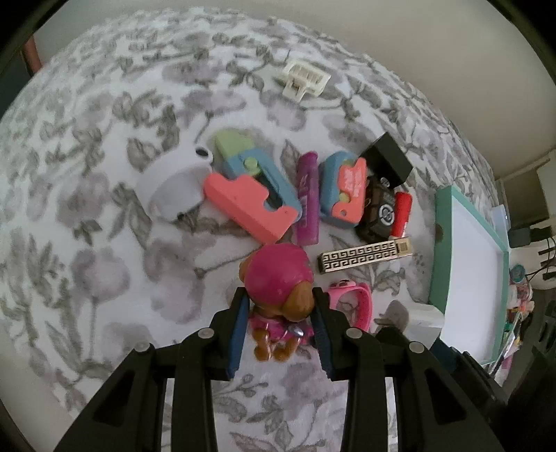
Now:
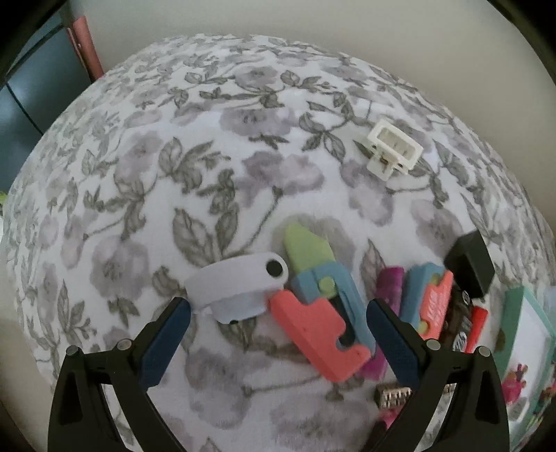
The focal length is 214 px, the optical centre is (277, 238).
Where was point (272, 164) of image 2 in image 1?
[205, 97]
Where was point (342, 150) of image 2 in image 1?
[262, 83]
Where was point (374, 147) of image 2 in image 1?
[287, 78]
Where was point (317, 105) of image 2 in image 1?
[242, 55]
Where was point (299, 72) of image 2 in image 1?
[228, 33]
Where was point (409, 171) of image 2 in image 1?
[320, 95]
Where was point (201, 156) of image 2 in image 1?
[148, 100]
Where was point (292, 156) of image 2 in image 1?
[221, 91]
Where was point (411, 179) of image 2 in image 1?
[323, 101]
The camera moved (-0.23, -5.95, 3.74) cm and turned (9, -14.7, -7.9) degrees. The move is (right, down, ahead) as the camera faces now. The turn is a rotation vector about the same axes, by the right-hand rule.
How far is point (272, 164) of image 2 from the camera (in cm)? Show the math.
In image 1: (205, 97)
Lens distortion: too large to triangulate
Estimated depth ≈ 17.4 cm
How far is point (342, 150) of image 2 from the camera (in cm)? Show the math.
In image 1: (262, 83)
Lens distortion: too large to triangulate
Estimated depth ≈ 18.1 cm
